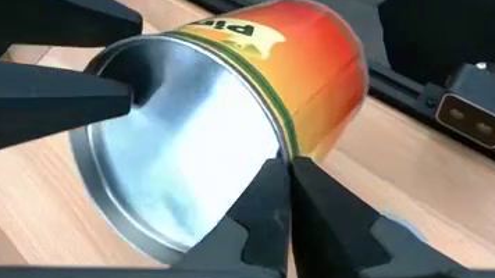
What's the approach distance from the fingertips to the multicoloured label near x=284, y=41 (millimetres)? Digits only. 33
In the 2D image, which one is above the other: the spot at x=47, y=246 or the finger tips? the finger tips
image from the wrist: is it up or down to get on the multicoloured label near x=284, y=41 up
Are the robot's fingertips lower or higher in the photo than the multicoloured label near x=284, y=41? lower
